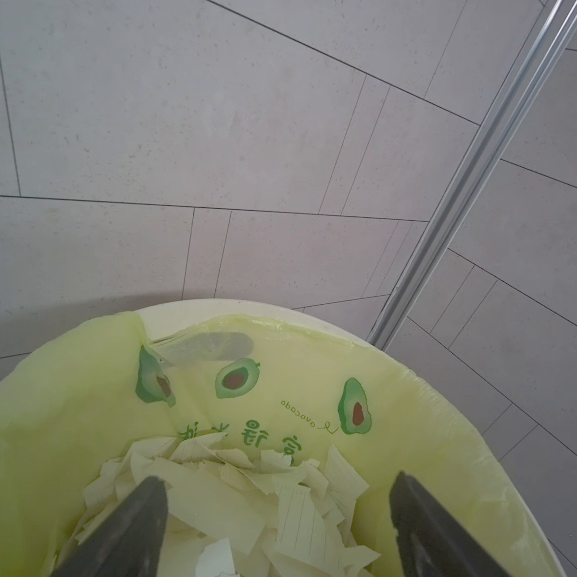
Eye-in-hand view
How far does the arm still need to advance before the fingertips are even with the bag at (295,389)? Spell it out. Fourteen centimetres
